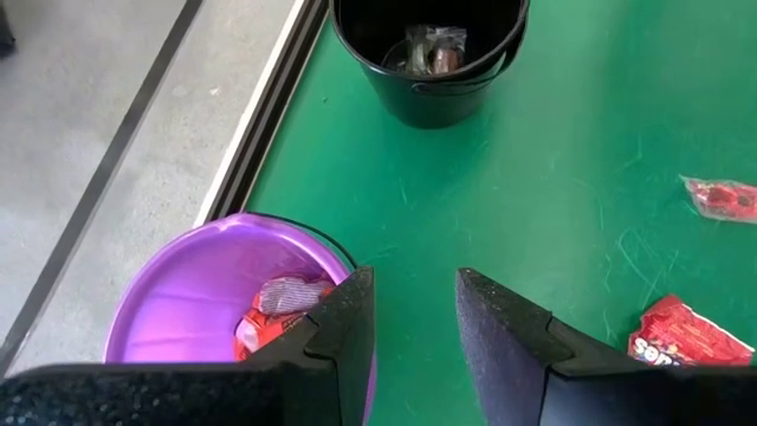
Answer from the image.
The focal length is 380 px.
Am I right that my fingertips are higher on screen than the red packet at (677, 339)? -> Yes.
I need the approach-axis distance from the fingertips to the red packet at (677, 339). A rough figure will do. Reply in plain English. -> Measured along the approach axis, the fingertips are short of the red packet at (677, 339) by 15 cm.
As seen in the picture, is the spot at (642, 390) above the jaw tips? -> No.
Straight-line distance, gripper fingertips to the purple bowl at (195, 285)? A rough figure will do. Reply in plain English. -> Straight-line range from the fingertips to the purple bowl: 22 cm.
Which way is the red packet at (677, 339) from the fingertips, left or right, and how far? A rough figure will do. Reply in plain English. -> With respect to the gripper tips, the lateral displacement of the red packet at (677, 339) is 22 cm right.
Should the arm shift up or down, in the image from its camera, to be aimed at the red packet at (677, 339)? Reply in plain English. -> Judging by the wrist camera, the tool tip reaches alignment with the red packet at (677, 339) by moving down.
